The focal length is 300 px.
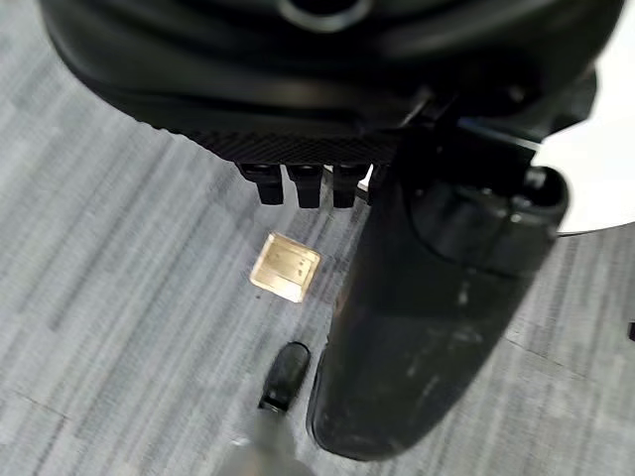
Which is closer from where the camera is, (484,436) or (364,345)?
(364,345)

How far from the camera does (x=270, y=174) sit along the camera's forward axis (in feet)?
0.41

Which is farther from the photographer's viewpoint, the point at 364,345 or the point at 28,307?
the point at 28,307

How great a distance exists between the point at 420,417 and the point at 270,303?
591 mm

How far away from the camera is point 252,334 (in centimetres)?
62.8

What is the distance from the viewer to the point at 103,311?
61.2 centimetres

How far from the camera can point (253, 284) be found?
64.4 centimetres

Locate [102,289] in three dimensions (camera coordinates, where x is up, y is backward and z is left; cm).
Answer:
(-8.1, -61.9, 46.8)

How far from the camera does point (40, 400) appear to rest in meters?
0.58

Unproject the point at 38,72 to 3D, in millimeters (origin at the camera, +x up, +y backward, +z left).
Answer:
(399, -670, 663)

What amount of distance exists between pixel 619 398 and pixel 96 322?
1.18 meters

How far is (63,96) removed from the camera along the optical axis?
0.67 meters

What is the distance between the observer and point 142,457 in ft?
1.89

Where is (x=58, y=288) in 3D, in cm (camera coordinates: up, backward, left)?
(-7.8, -61.2, 55.5)

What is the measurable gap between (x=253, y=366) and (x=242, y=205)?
0.34 m

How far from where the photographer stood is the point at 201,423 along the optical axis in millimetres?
592

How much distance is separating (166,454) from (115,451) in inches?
3.73

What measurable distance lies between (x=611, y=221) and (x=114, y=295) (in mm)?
804

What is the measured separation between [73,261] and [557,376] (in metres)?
1.09

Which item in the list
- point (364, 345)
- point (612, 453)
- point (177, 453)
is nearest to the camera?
point (364, 345)

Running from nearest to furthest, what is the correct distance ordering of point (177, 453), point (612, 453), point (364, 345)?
1. point (364, 345)
2. point (177, 453)
3. point (612, 453)

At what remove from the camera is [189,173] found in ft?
2.20
